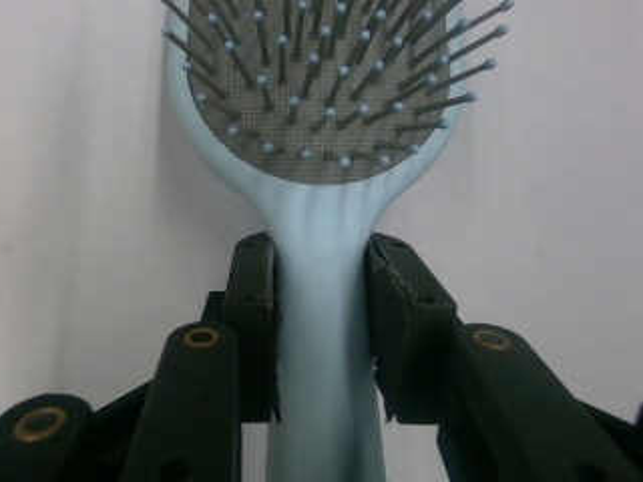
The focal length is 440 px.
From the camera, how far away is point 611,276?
0.430ft

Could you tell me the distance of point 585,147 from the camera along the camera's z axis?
0.449ft

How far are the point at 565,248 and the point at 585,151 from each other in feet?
0.099

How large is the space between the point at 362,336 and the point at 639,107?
0.399ft

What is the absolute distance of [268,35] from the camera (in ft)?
0.248

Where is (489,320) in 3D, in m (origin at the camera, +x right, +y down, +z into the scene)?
(0.047, 0.023, 0.129)

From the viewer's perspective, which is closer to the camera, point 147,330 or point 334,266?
point 334,266

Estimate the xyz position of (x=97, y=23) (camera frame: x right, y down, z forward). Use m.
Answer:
(-0.077, -0.075, 0.141)

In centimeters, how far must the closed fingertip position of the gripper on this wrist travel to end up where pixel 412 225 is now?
3.5

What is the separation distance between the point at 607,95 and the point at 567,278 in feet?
0.189

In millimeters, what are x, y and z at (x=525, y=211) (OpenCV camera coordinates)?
(59, -9, 134)

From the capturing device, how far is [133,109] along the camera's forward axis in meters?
0.137

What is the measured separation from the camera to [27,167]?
0.438 feet

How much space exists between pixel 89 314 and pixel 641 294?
161 mm

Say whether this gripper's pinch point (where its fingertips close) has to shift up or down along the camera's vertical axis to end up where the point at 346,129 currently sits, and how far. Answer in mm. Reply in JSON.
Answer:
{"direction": "up", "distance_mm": 26}

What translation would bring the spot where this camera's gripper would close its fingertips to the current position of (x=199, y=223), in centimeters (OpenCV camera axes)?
(-3.7, -1.2, 1.9)

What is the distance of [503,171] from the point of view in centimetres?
13.5

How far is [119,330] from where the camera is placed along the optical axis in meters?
0.126

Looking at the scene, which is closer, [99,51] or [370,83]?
[370,83]

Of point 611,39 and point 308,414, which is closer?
point 308,414

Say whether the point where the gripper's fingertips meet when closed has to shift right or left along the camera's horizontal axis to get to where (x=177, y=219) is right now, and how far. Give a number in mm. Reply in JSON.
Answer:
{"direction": "left", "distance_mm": 44}

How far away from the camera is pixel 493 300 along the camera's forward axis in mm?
129

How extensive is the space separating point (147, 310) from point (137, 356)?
1.4 cm

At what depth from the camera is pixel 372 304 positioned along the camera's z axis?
7.8cm

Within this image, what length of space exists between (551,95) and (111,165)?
0.455 feet
